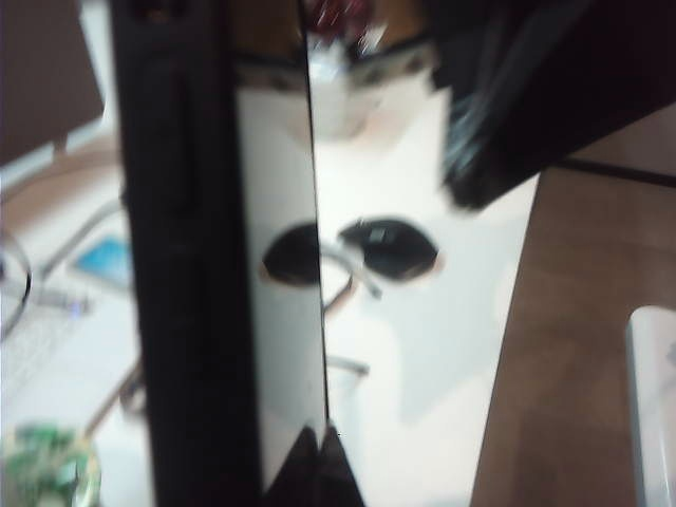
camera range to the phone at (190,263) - 50 mm
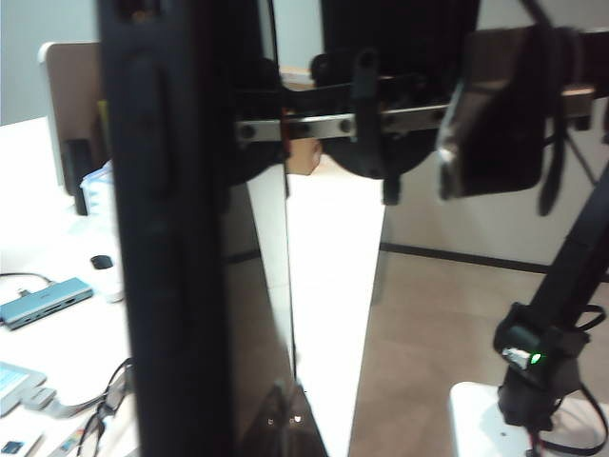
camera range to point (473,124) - 154 mm
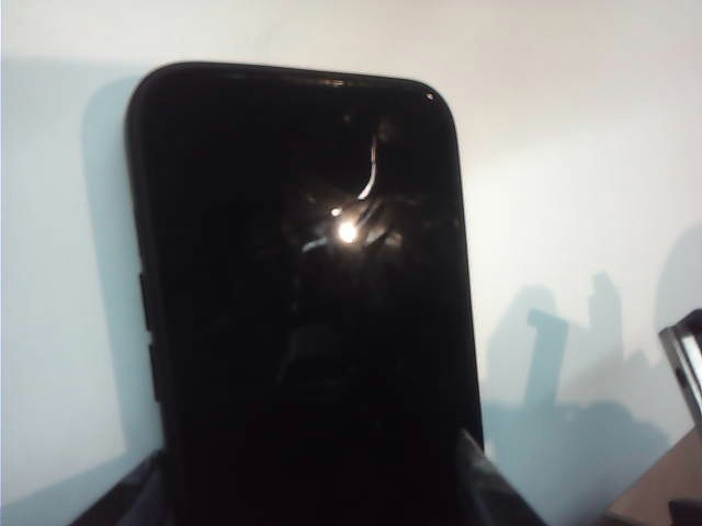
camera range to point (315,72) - 107 mm
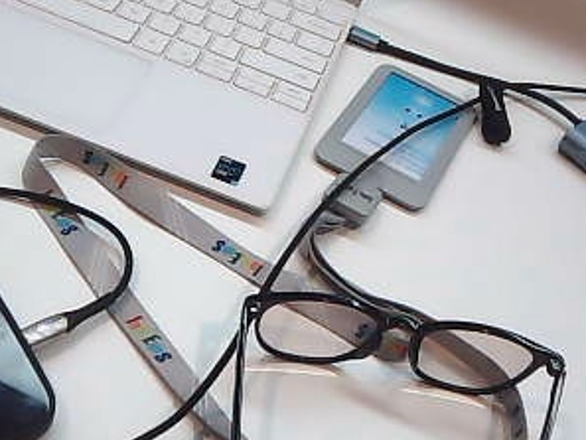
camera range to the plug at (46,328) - 365 mm
